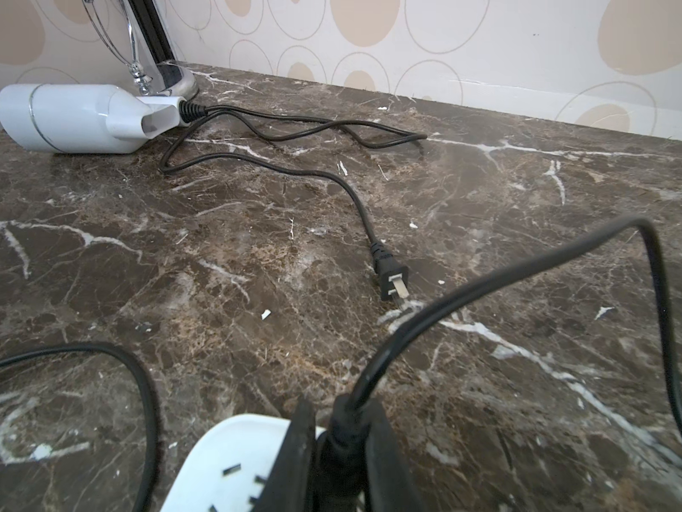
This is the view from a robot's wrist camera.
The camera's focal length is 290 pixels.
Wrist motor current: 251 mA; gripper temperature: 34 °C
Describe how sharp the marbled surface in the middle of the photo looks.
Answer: The marbled surface looks fairly sharp, with its pale veins clearly visible.
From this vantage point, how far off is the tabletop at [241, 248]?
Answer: 0.234 m
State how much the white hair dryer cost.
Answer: I can't tell what the hair dryer cost from a photo.
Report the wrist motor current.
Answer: The wrist motor current is 251 mA.
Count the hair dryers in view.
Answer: There is one hair dryer in view.
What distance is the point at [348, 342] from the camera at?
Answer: 0.180 m
